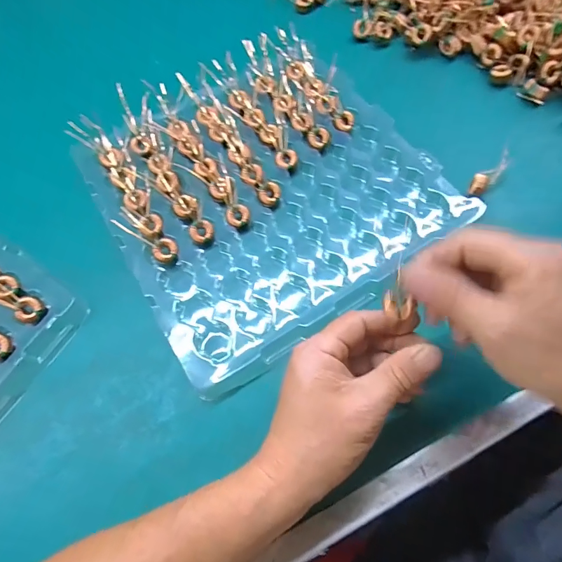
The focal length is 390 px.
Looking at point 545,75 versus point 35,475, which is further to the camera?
point 545,75

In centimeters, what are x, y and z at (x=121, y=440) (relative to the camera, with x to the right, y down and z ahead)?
(-12.2, 12.2, 29.8)

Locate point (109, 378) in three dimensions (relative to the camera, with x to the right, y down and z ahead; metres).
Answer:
(-0.139, 0.079, 0.315)

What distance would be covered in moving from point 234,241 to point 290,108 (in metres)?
0.159

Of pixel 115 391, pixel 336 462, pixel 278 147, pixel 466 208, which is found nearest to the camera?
pixel 336 462

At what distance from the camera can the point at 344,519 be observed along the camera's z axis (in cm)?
26.3

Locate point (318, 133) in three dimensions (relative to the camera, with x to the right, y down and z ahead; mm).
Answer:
(38, -148, 389)

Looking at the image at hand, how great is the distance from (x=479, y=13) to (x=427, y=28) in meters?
0.060

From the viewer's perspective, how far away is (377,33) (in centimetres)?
44.7

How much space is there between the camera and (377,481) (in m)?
0.273

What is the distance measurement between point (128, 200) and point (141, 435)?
20.5cm

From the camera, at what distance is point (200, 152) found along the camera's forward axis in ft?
1.247

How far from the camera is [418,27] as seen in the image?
42.8 centimetres

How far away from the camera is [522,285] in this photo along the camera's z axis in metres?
0.205

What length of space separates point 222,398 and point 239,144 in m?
0.241

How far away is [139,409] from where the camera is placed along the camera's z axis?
305mm

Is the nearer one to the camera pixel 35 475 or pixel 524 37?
pixel 35 475

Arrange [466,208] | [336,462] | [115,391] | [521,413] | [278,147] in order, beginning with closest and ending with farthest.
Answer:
1. [336,462]
2. [521,413]
3. [115,391]
4. [466,208]
5. [278,147]

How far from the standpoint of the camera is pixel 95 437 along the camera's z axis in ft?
0.988

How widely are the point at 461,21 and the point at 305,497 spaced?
1.617 feet

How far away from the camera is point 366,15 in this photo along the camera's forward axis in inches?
18.11

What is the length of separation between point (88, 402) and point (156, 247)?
137 mm

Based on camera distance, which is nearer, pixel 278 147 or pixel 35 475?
pixel 35 475
